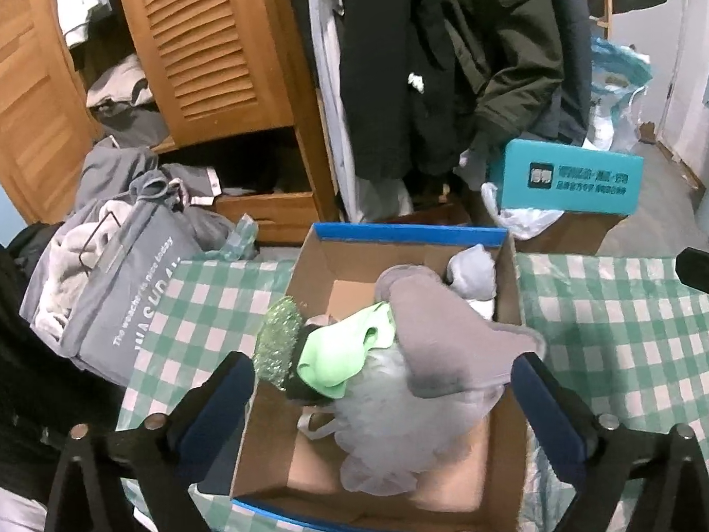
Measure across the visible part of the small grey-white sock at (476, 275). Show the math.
Real size: about 6.2 cm
Opposite edges: (453, 255), (496, 293)
Size in pixels = sqrt((496 - 453)^2 + (293 - 255)^2) = 57 px
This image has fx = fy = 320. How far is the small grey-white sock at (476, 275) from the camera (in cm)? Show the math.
Distance from the camera = focal length * real size / size in pixels = 320 * 6.2 / 57 = 34.8 cm
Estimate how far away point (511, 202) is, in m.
0.552
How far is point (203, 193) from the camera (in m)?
0.833
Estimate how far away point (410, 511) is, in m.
0.243
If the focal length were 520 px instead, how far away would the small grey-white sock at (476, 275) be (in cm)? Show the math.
Distance from the camera = focal length * real size / size in pixels = 520 * 6.2 / 57 = 56.6 cm
